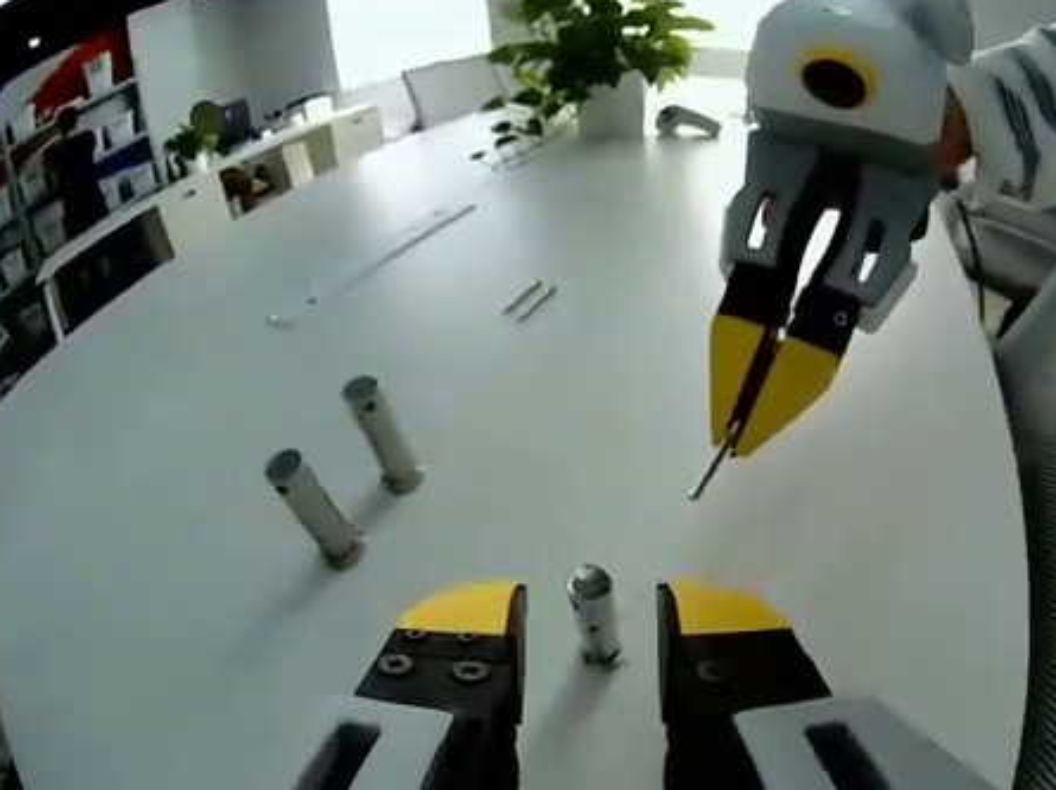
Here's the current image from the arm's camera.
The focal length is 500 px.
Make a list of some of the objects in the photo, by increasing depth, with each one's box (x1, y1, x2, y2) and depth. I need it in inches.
1. metal cylinder: [567, 565, 622, 667]; 5.6 in
2. metal cylinder: [266, 448, 363, 569]; 8.1 in
3. metal cylinder: [342, 375, 422, 493]; 8.4 in
4. gray mesh chair: [403, 55, 508, 128]; 59.8 in
5. white desk: [36, 171, 233, 344]; 74.8 in
6. green potted plant: [164, 123, 216, 176]; 79.2 in
7. white desk: [214, 104, 384, 176]; 100.7 in

